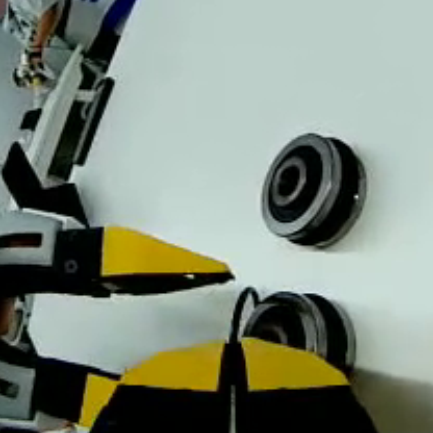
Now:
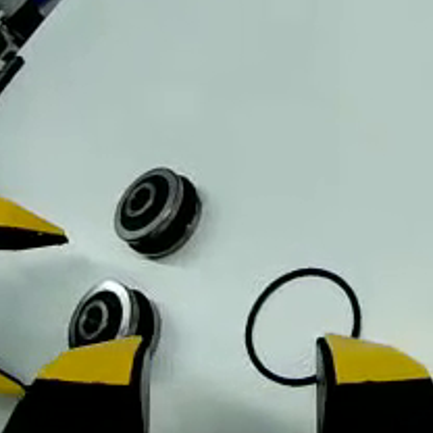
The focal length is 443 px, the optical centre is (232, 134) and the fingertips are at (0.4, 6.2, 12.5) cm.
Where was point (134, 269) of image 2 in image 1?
[304, 269]
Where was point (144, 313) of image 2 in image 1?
[331, 324]
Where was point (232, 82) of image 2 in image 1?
[347, 14]
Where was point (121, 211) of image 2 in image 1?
[269, 201]
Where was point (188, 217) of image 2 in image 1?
[353, 186]
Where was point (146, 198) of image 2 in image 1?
[297, 178]
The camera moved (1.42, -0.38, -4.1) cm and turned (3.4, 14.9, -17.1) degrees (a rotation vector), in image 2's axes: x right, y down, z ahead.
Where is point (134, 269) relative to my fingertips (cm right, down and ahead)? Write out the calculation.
Match in image 1: (304, 269)
Lens distortion: too large to triangulate
Estimated depth ≈ 20.9 cm
Right of the camera ≈ -4.9 cm
Down from the camera ≈ 6.7 cm
Offset = (right, down, depth) − fingertips = (-4.9, 6.7, 20.9) − (0.4, 6.2, 12.5) = (-5.3, 0.5, 8.4) cm
Between the fingers? no
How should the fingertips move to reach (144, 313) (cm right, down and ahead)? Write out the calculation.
Match in image 1: (331, 324)
Lens distortion: large, but it has little effect on this depth
Corrected for the turn = (331, 324) rotated by (-3.4, -14.9, 17.1) degrees = (152, 358)
Disparity in y = 358 − 313 = 45 px
Pixels from centre = 358 − 134 = 224 px
Depth = (focal length × move down − pixels from centre × move ahead) ÷ disparity = (443 × (-0.38) − 224 × (-4.1)) ÷ 45 = (-168.34 − (-918.4)) ÷ 45 = 750.06 ÷ 45 = 16.7 cm
Right of the camera ≈ -3.6 cm
Down from the camera ≈ 7.3 cm
Offset = (right, down, depth) − fingertips = (-3.6, 7.3, 16.7) − (0.4, 6.2, 12.5) = (-4.0, 1.1, 4.2) cm
Between the fingers? no
